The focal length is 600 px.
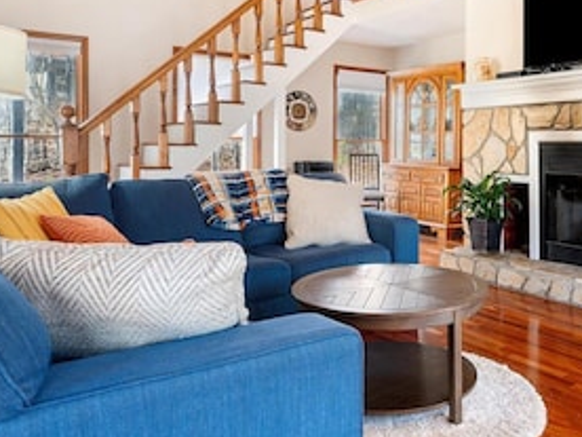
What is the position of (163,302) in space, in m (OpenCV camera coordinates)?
(-0.25, 0.17, 1.37)

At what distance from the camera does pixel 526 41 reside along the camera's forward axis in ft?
13.0

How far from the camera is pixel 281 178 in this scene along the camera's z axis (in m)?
3.79

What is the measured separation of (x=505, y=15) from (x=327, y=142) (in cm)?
306

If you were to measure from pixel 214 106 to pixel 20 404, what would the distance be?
13.6 ft

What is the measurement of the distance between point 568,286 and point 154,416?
305 cm

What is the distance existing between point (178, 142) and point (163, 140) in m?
0.20

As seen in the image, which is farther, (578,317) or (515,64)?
(515,64)

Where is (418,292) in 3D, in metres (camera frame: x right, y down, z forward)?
(0.49, 0.27, 2.24)

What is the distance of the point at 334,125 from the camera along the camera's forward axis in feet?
23.0

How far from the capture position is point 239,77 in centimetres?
526

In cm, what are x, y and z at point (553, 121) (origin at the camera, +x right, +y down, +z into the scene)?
(182, -67, 387)

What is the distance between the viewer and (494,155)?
441 centimetres

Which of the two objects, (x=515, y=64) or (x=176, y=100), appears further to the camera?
(x=176, y=100)

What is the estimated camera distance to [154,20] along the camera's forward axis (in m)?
5.68

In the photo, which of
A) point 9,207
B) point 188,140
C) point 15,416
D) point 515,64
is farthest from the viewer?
point 188,140

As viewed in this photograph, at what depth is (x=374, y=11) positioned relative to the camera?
18.7 ft

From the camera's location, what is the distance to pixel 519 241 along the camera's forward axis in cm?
433

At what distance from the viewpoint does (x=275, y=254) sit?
3356mm

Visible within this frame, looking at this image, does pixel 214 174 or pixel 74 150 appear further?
pixel 74 150

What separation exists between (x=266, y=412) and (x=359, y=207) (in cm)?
233

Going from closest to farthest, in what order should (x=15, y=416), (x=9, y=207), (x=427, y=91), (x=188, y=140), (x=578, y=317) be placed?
(x=15, y=416) → (x=9, y=207) → (x=578, y=317) → (x=188, y=140) → (x=427, y=91)

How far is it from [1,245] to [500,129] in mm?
3688
